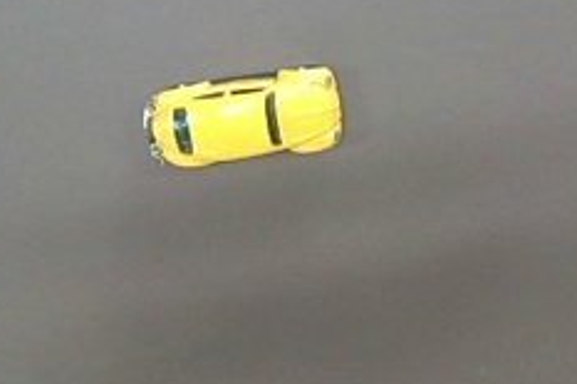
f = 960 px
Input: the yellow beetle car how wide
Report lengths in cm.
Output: 4.5
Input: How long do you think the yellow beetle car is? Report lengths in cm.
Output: 10.7
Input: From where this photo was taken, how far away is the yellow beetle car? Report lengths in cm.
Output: 51.8
